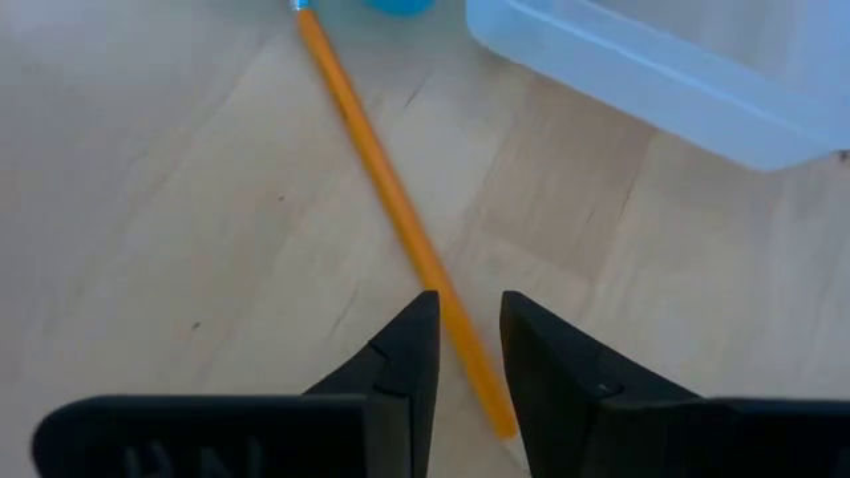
delta to the orange pencil at x=399, y=213 (gripper frame) (mm):
left: 20, up: 17, forward: 38
